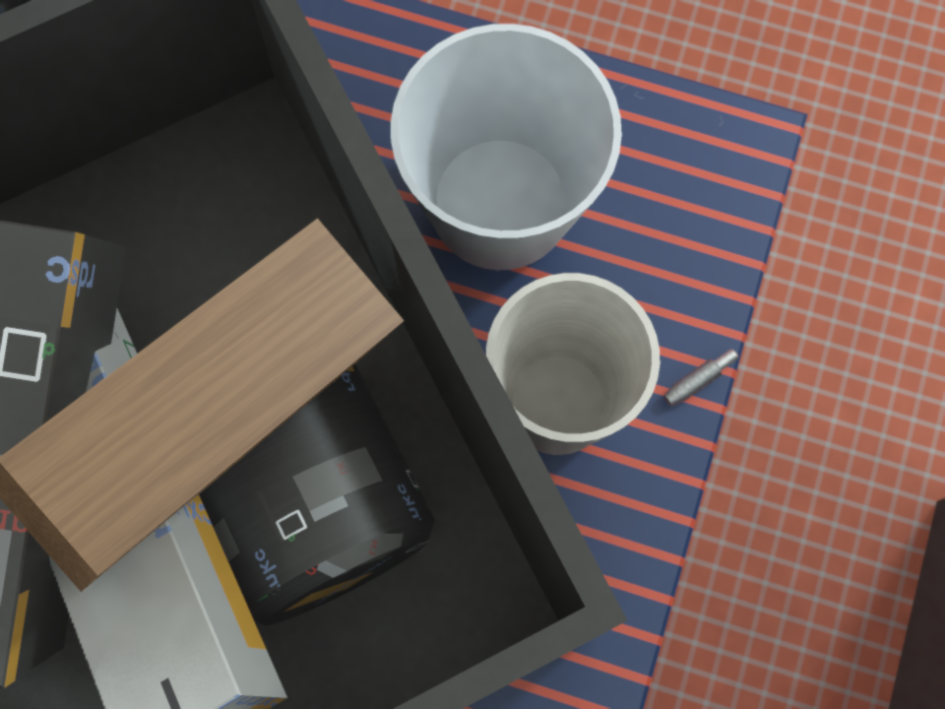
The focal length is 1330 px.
- Need the farther of the plug at (699, 378) and the block at (192, 404) from the camera.
= plug
- Seen from the camera, which is farther off, pixel (220, 436) or the cup at (574, 359)?
= cup at (574, 359)
- Give the depth of pixel (642, 364) relative to the camera. Report lengths in mm. Leave out the unit.
= 513
- At what distance from the camera does pixel (450, 672) appear (mm)? Leave out the unit.
= 549
- Order pixel (433, 706) and pixel (349, 684) by distance to the camera: which is closest?
= pixel (433, 706)
